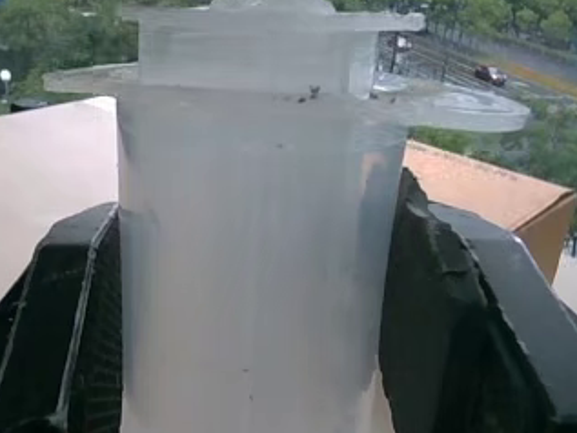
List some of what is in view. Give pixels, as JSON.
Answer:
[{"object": "clear syringe", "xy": [252, 288]}]

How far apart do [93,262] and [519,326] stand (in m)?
0.043

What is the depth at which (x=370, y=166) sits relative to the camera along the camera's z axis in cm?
8.4

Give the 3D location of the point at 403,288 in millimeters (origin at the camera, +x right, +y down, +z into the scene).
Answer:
(13, 8, 87)

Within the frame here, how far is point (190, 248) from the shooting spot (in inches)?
3.35

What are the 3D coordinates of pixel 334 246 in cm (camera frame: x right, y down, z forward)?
(0.5, 0.3, 8.5)

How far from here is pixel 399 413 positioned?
8.6 cm

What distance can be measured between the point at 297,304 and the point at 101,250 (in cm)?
2.4

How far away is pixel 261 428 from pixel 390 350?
0.061 feet

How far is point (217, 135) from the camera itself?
0.081 meters

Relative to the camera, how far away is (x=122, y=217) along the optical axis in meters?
0.089

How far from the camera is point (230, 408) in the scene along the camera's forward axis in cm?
9.0

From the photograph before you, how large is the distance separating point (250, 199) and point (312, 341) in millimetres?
19

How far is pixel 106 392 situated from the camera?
0.080 meters

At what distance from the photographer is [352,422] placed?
95mm
